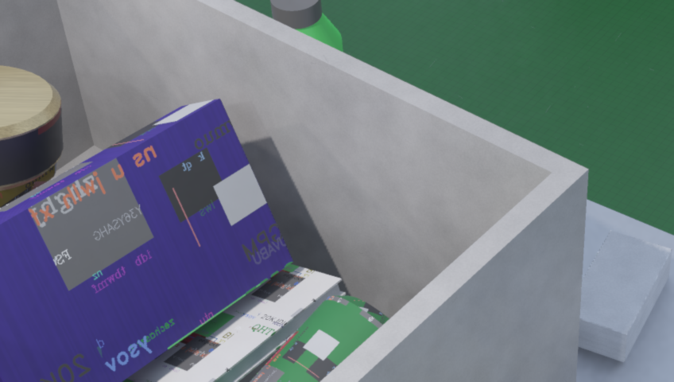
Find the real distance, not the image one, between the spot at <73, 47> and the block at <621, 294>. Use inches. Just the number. 14
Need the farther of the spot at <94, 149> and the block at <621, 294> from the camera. spot at <94, 149>
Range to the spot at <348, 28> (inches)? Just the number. 89
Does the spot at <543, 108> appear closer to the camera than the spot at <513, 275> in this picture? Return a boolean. false
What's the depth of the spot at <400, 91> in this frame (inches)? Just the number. 25
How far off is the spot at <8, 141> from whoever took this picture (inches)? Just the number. 26
